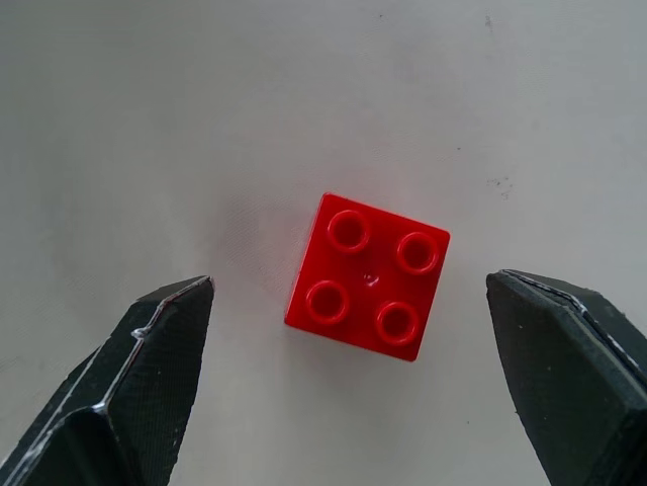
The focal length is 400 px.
The span of the red cube from edge to edge is 3.4 cm.
